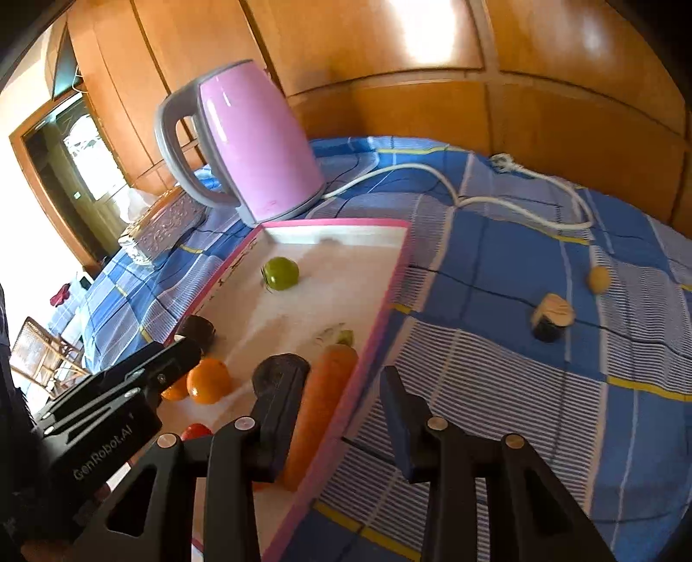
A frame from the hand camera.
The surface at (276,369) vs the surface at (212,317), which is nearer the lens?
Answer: surface at (276,369)
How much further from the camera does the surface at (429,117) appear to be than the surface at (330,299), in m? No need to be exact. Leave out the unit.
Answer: 0.10
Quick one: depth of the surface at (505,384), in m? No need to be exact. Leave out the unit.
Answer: 0.15
